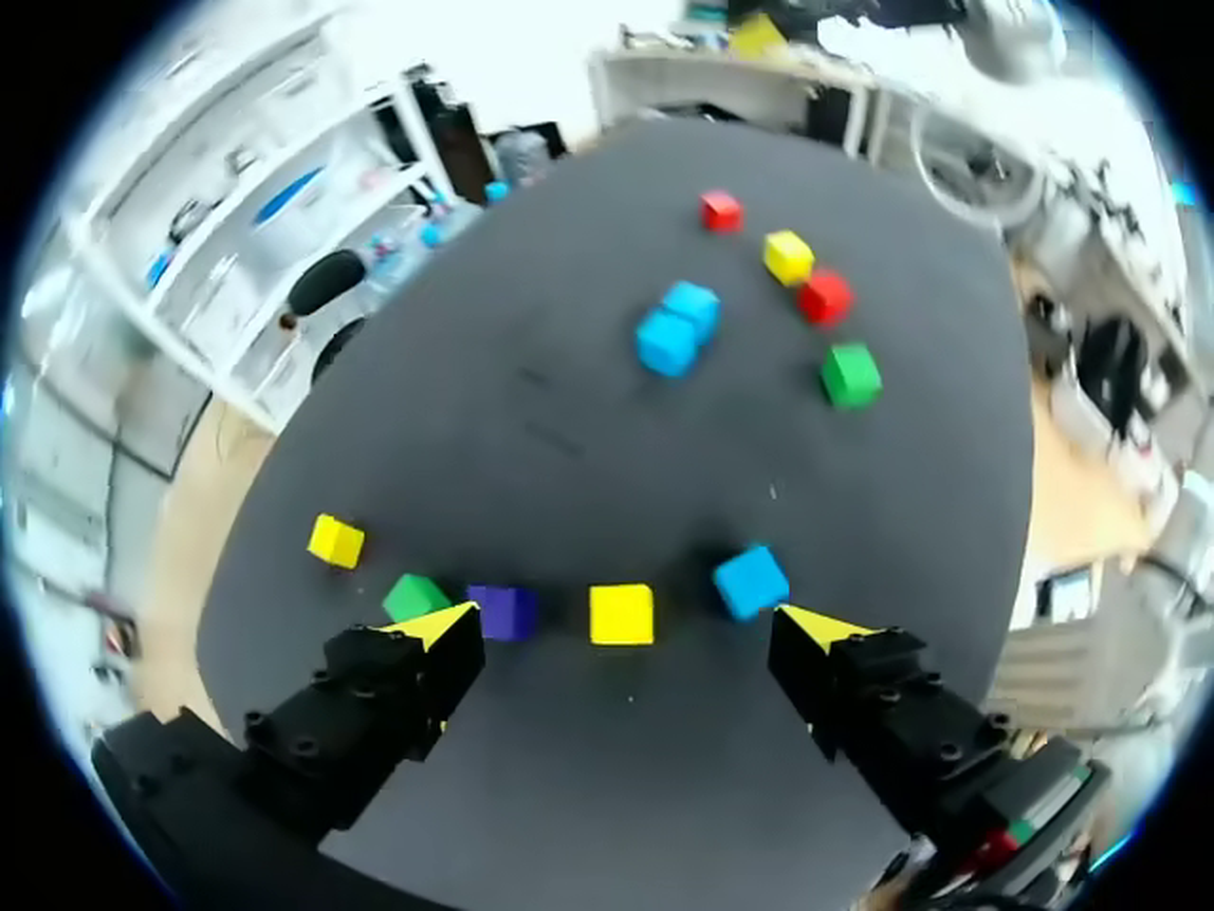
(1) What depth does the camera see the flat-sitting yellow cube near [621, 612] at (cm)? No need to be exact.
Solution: 19cm or so.
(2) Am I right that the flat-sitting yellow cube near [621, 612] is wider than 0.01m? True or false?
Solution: True.
